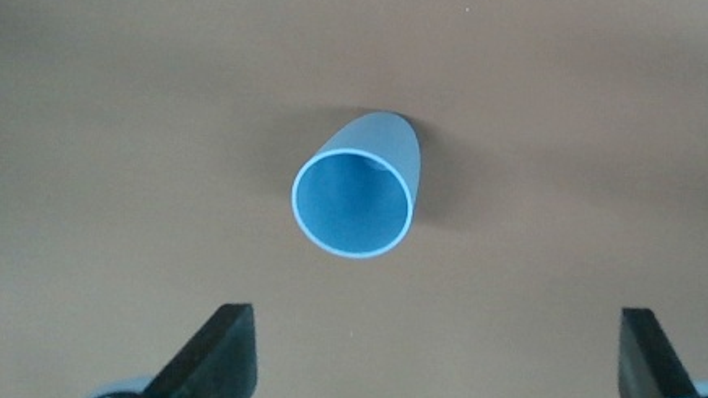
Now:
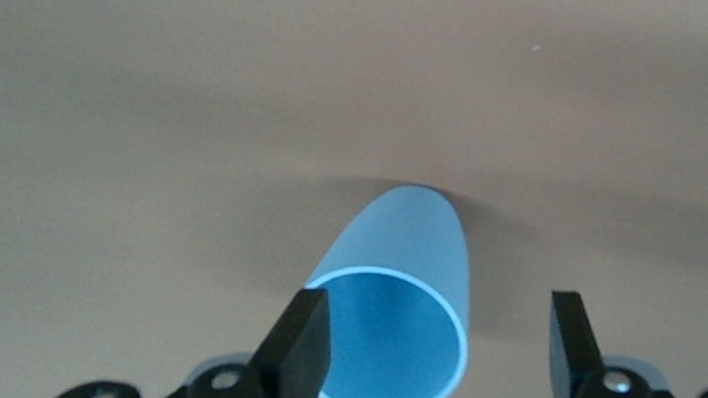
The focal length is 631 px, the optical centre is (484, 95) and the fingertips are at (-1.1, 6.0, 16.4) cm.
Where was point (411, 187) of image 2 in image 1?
[382, 113]
